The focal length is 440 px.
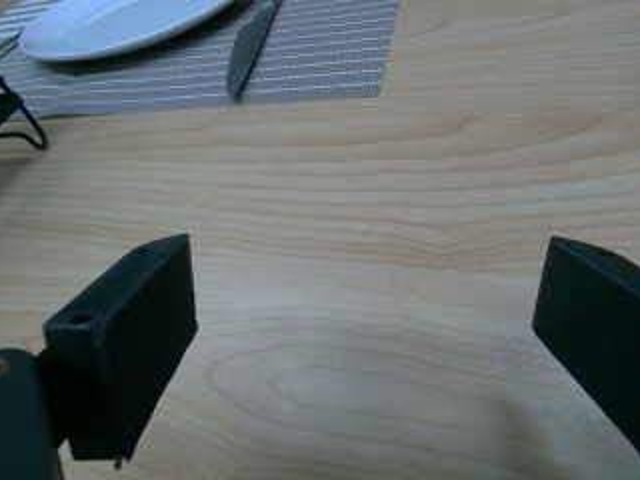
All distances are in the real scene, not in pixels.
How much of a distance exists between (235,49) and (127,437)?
259 mm

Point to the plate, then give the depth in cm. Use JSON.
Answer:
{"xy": [113, 25], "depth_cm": 35.2}

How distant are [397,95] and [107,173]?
0.495ft

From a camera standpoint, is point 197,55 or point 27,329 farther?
point 197,55

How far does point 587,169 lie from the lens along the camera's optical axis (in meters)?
0.159

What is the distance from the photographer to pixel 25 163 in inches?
9.59

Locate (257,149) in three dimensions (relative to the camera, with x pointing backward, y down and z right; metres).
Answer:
(-0.208, -0.043, -0.030)

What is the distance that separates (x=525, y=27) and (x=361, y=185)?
0.144 m

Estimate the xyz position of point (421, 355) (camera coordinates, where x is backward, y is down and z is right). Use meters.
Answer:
(-0.125, 0.033, 0.029)

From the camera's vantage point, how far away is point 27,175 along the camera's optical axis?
235 mm

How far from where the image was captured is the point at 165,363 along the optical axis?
85 millimetres

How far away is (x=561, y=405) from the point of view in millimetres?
109

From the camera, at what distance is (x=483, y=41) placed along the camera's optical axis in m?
0.231

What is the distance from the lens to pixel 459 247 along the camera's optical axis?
5.80 inches

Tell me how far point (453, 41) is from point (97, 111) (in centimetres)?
21.5

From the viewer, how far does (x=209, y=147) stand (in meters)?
0.217

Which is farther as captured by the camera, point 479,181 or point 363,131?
point 363,131

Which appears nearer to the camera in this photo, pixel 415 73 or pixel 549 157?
pixel 549 157
